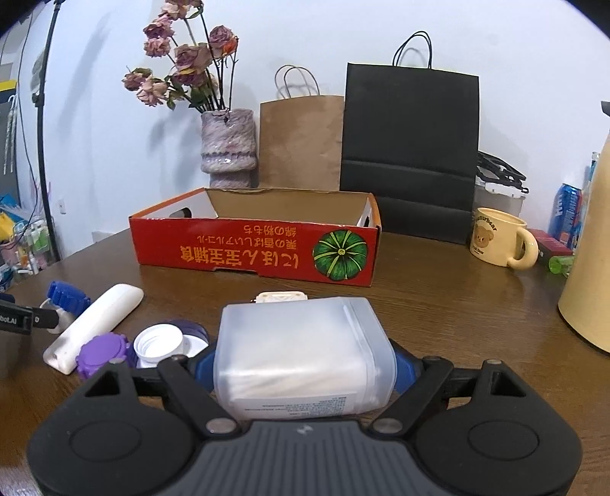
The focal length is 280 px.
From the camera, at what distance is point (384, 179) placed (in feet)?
1.59

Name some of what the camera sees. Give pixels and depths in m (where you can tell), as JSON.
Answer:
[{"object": "brown paper bag", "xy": [301, 141], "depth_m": 0.553}, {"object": "yellow mug", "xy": [499, 240], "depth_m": 0.372}, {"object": "red cardboard box", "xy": [259, 252], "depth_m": 0.318}, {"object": "translucent white plastic container", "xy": [301, 359], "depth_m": 0.098}, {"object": "black bag", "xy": [410, 152], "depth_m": 0.448}, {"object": "tall cream jug", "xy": [591, 274]}]

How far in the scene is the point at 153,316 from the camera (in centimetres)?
25.4

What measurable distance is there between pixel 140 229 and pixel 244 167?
329 millimetres

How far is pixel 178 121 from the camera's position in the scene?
27.51 inches

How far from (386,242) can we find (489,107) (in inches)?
15.81

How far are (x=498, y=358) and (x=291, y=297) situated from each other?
194mm

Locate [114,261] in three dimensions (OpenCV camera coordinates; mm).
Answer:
(-304, -23, 377)

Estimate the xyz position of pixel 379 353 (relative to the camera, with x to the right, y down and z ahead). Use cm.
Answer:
(2.8, 2.9, 10.1)

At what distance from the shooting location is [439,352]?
8.53 inches

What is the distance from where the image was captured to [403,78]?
0.40 metres

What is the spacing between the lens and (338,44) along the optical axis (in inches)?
18.92

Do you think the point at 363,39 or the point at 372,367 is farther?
the point at 363,39

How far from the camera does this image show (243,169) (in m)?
0.60

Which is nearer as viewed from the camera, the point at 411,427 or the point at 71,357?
the point at 411,427

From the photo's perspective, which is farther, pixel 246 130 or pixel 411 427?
pixel 246 130

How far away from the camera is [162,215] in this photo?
1.303 feet

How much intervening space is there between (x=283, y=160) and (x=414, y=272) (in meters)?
0.39
